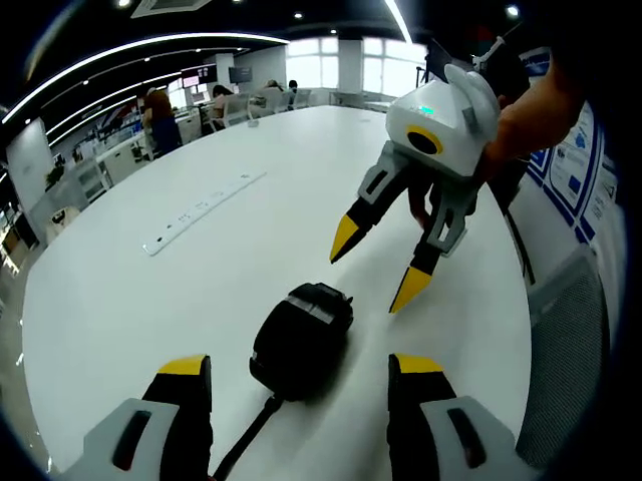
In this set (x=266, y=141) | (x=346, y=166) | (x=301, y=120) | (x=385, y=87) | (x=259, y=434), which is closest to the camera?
(x=259, y=434)

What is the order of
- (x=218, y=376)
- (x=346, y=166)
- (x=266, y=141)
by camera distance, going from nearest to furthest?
(x=218, y=376) → (x=346, y=166) → (x=266, y=141)

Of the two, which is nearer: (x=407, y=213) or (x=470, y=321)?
(x=470, y=321)

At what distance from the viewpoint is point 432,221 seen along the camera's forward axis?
15.5cm

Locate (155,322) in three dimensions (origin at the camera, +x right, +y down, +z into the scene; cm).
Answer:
(-17.8, 8.0, 19.3)

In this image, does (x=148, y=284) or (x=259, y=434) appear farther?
(x=148, y=284)

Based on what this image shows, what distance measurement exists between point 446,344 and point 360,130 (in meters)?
0.866

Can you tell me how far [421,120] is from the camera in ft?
0.329

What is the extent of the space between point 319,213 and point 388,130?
0.197 m

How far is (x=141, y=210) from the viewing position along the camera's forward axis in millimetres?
367

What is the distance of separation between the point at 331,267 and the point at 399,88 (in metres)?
5.156

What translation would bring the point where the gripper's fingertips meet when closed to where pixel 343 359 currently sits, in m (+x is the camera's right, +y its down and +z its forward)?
(0.029, 0.037, 0.060)

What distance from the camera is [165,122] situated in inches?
70.76

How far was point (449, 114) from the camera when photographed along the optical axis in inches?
3.43

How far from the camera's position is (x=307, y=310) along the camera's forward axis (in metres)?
0.122

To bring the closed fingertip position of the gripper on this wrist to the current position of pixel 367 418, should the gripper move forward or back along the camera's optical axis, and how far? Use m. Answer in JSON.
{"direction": "forward", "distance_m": 0.019}

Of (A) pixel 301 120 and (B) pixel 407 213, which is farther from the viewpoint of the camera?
(A) pixel 301 120

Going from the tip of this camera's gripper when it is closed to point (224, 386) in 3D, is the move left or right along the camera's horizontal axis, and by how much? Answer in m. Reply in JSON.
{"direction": "left", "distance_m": 0.079}

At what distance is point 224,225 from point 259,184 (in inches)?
5.36

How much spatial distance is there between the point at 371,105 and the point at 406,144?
10.147ft

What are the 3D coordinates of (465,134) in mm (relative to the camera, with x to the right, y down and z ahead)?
(95, -72, 86)

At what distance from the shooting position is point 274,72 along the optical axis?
428.7 cm

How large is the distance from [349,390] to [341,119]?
3.890 feet

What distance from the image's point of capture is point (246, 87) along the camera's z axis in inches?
118.96

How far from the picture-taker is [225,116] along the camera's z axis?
2222 mm

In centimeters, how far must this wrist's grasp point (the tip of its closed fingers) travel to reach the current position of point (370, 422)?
9.7

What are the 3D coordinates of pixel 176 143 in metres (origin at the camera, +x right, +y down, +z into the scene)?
(-1.712, -1.433, 2.099)
